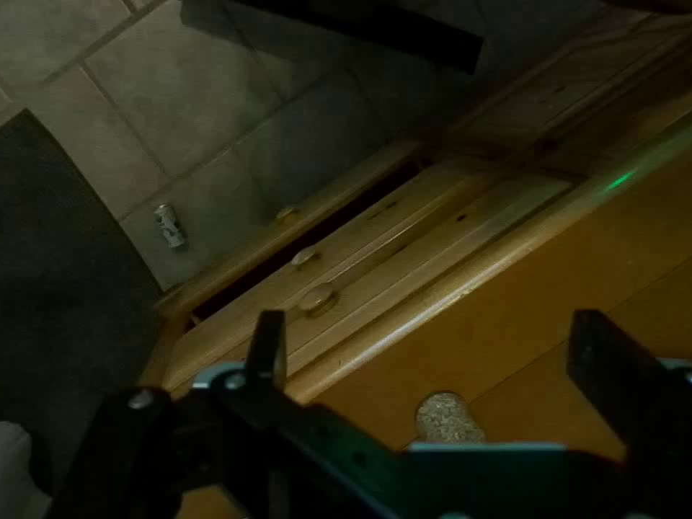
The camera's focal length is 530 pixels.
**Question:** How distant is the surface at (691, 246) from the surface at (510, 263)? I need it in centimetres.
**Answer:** Approximately 14 cm

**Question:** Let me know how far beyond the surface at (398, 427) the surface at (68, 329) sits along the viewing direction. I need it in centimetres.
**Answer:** Approximately 80 cm

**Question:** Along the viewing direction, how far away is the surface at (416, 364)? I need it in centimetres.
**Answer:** Approximately 41 cm

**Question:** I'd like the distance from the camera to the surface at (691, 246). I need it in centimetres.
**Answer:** Approximately 40 cm

